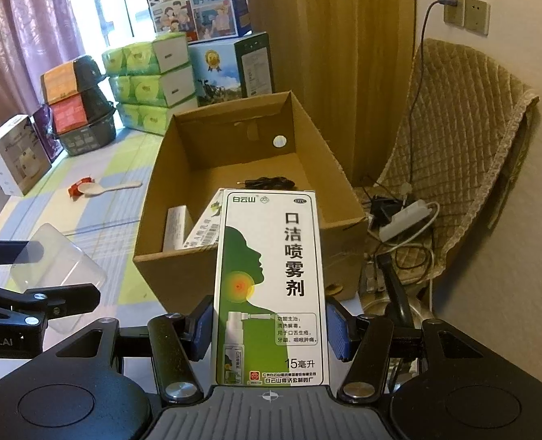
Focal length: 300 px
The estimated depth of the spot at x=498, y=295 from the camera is 626 mm.
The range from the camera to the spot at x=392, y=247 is 774 mm.
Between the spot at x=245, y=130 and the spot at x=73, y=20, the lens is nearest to the spot at x=245, y=130.
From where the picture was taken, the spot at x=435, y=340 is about 72 mm away.
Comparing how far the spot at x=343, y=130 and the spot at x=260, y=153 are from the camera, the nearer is the spot at x=260, y=153.
